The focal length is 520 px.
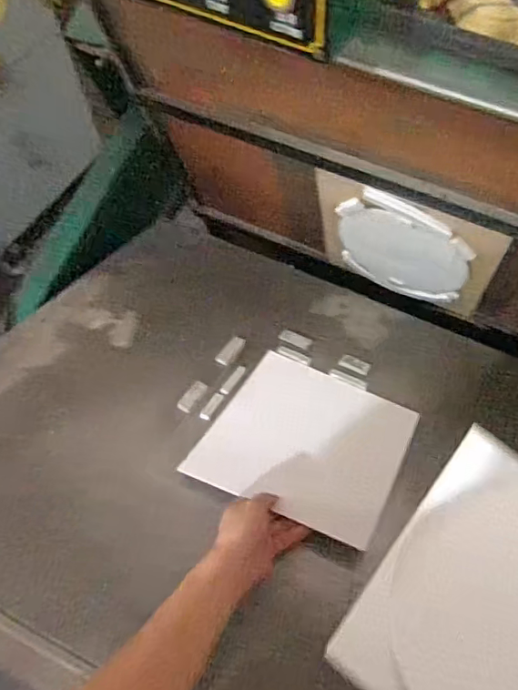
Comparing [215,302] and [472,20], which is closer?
[472,20]

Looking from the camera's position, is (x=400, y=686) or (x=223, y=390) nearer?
(x=400, y=686)

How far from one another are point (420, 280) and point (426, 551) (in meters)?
0.623

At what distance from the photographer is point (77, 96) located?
5.827ft

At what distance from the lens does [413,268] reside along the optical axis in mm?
970

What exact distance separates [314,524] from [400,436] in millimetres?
193

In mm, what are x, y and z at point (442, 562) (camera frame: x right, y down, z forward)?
(176, 207, 462)

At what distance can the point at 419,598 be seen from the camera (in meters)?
0.450

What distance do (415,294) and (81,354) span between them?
0.613 meters

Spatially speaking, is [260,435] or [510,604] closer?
[510,604]

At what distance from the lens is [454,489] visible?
48.3cm

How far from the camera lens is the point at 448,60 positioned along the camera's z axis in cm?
58.3

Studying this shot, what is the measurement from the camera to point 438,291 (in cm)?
96.8

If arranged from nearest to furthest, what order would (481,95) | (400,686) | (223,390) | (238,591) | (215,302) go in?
(400,686) < (238,591) < (481,95) < (223,390) < (215,302)

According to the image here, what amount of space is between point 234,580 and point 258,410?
0.886ft

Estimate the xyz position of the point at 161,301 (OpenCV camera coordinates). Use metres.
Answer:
(-0.157, -0.070, 0.915)

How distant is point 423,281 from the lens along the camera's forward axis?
972 mm

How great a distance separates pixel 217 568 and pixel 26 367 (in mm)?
469

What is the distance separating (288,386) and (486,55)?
0.490 m

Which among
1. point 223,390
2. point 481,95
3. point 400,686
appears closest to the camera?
point 400,686

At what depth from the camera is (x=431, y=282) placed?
96.3cm

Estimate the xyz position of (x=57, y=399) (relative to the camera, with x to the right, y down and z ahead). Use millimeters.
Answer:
(-292, 84, 816)

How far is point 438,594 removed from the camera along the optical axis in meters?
0.451
